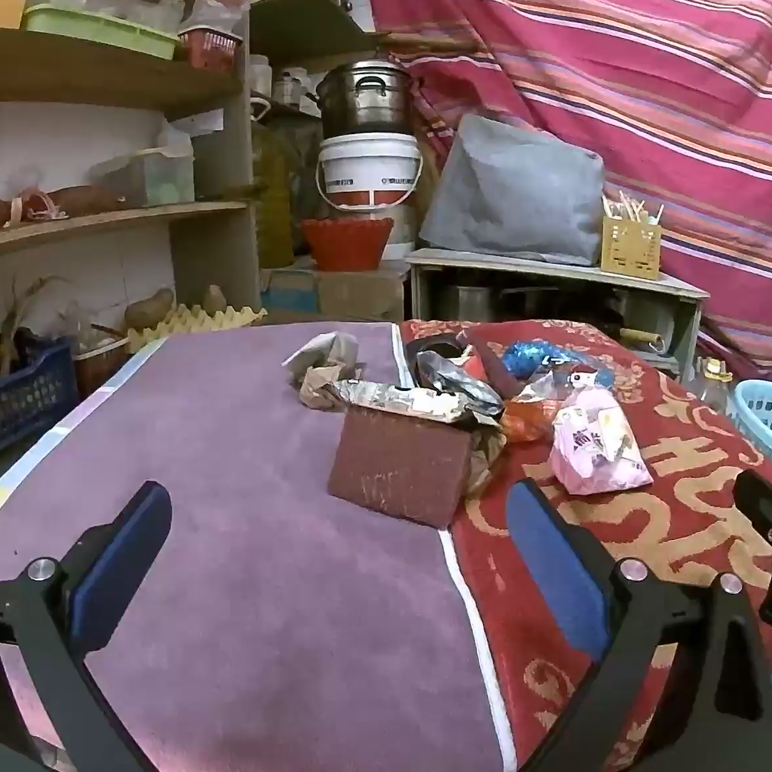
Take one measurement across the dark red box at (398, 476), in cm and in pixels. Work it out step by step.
Physical span ≈ 6.2 cm
Opposite edges: (389, 515), (414, 419)
Span in pixels = √((414 - 389)² + (515 - 419)²) = 99 px
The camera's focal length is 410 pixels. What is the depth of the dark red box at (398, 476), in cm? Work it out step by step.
Distance from the camera = focal length × physical span / span in pixels = 410 × 6.2 / 99 = 25.7 cm
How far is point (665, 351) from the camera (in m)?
0.783
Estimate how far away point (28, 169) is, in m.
0.535
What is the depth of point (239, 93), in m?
0.775
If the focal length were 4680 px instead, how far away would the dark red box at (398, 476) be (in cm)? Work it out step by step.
Distance from the camera = focal length × physical span / span in pixels = 4680 × 6.2 / 99 = 293.1 cm
